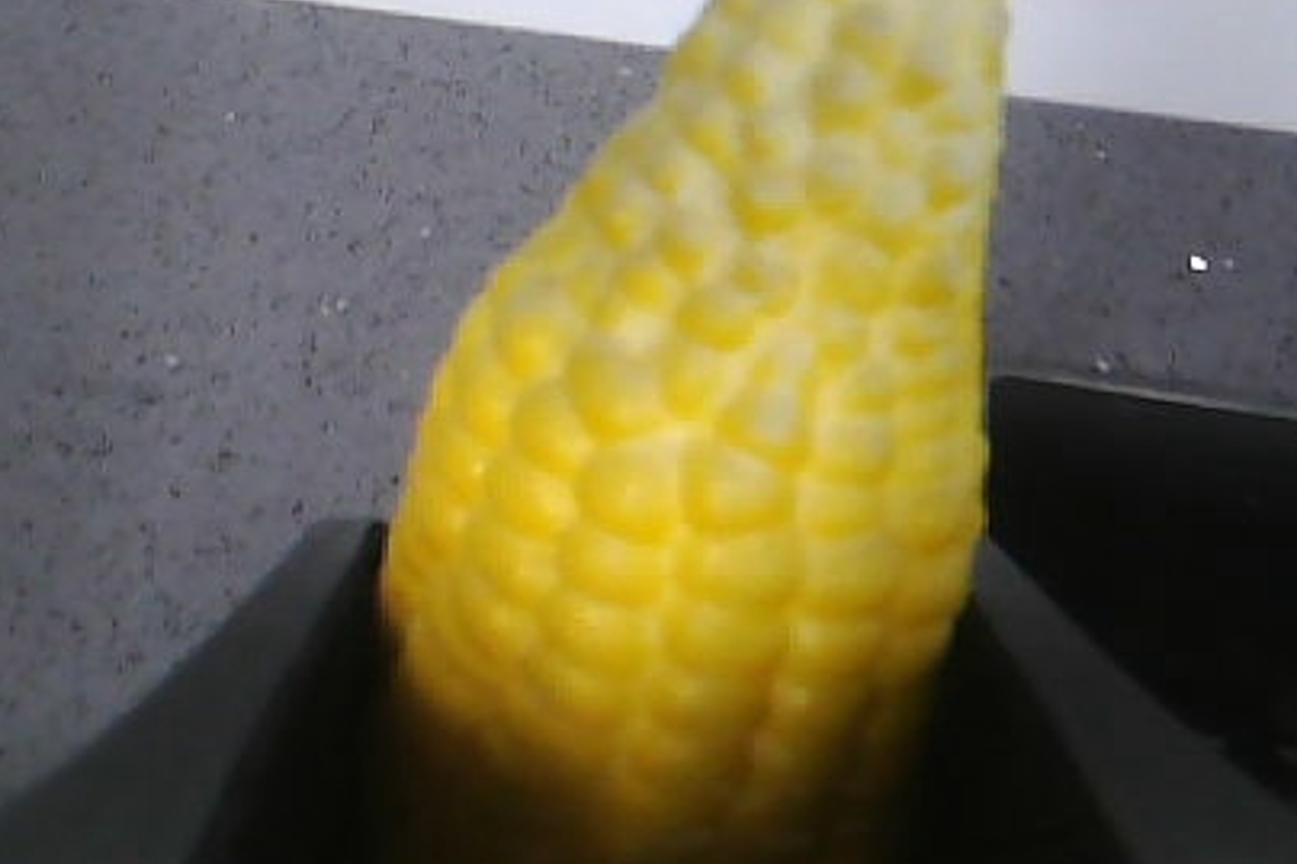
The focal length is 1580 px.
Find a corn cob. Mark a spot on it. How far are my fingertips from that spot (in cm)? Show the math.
Where the fingertips would meet: at (652, 640), depth ≈ 12.0 cm
Corn cob: at (685, 534), depth ≈ 9.2 cm
Forward = object depth − fingertip depth = 9.2 − 12.0 = -2.8 cm
Right of the fingertips ≈ 0.2 cm
Down from the fingertips ≈ -1.3 cm
Total distance = √(forward² + right² + down²) = √((-2.8)² + 0.2² + (-1.3)²) = 3.1 cm
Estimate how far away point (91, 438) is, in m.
0.467
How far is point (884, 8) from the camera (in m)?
0.093
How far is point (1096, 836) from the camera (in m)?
0.077
